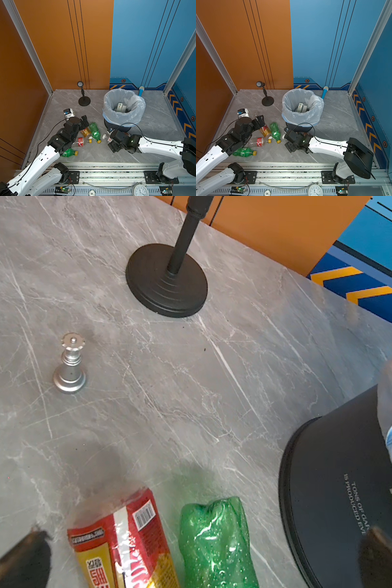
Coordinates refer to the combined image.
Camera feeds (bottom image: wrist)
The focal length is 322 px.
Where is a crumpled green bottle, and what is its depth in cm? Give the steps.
Position in the image: (220, 570)
Endpoints: (185, 582), (256, 576)
Span in pixels = sqrt((256 - 185)**2 + (582 - 576)**2) = 71 px
Actual span ~ 5.6 cm
Distance from the camera = focal length * actual span / span in pixels = 322 * 5.6 / 71 = 25.4 cm
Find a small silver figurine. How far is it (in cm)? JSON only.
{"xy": [72, 363], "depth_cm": 29.1}
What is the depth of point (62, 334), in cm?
35.0
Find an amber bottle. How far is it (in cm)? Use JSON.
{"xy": [125, 570], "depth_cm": 21.5}
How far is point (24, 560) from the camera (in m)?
0.079
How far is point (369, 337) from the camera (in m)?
0.586
